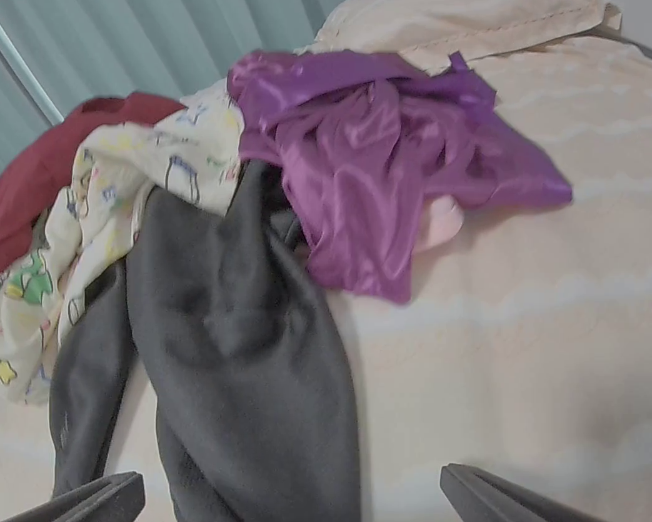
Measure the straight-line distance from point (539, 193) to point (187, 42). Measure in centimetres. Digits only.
146.0
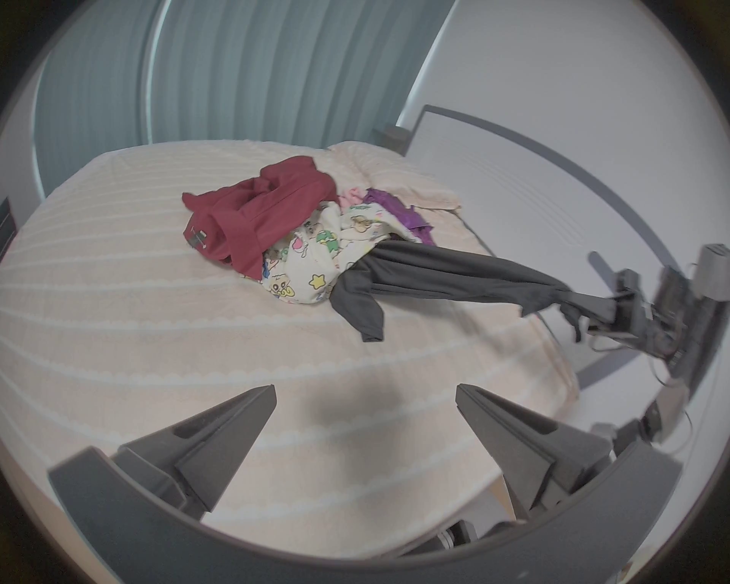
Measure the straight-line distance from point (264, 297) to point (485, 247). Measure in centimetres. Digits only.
76.2
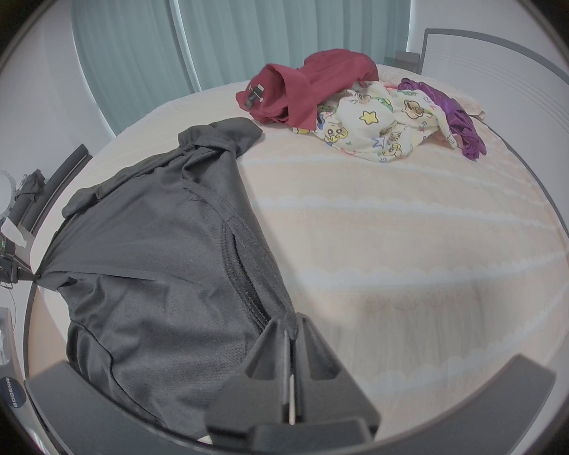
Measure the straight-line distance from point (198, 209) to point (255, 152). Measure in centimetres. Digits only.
12.4
